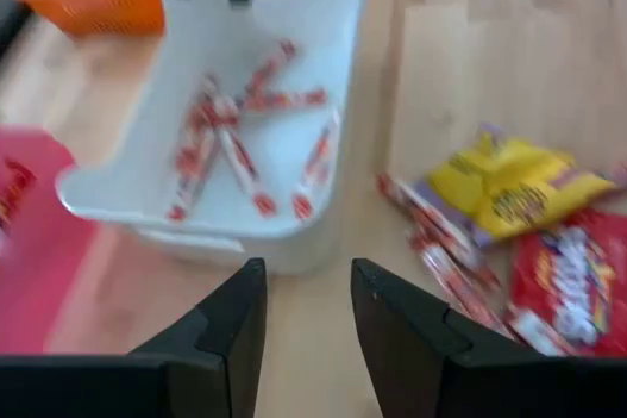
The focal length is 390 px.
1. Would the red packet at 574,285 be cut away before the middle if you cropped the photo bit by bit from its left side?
no
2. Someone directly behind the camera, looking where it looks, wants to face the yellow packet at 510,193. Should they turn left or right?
right
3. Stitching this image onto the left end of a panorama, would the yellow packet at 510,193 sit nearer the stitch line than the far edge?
yes
